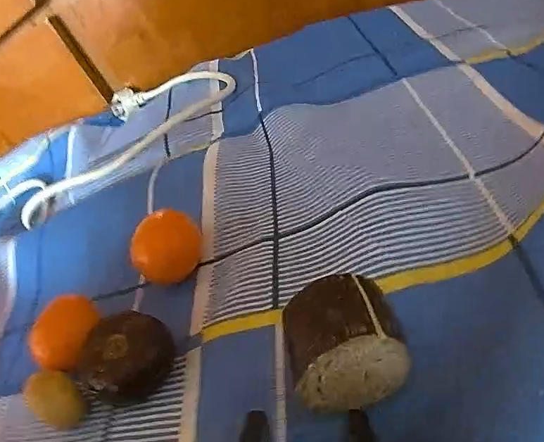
I need to know: is point (480, 325) nearer the camera than point (103, 312) is? Return a boolean.
true
How far away from the viewer does point (404, 79) sit?
about 10.2 inches
Need the camera-distance difference: point (130, 211) minus point (297, 232).
about 2.8 inches
Nearer to camera: point (357, 58), or point (480, 238)?
point (480, 238)
Point (357, 58) is how far from point (130, 211)?
about 7.6 inches
